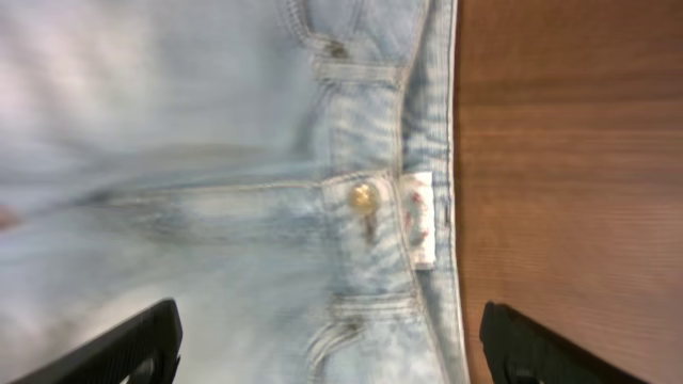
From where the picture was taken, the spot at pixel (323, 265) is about 0.21 meters away.
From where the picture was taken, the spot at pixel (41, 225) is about 0.29 meters away.
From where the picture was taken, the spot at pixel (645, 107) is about 0.16 meters away.
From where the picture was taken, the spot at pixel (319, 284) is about 0.21 meters away.
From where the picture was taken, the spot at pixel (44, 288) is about 0.29 meters away.
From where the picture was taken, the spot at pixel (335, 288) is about 0.21 meters away.
